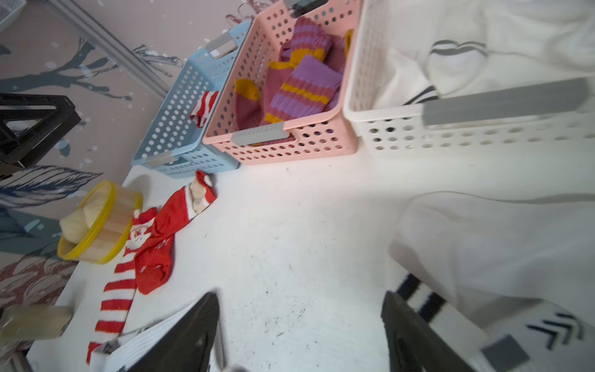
Splitting the photo into two halves along a vertical line through the gripper, is the red-and-white striped sock near (118, 291) missing from the left or right part?
Answer: right
When the gripper slides sideways to push the red-and-white striped sock near (118, 291), which side of the gripper trails, right or left, from the camera's view?
Answer: right
If you had to point to where the blue basket near (172, 151) is, would you point left or right of centre?
Answer: left
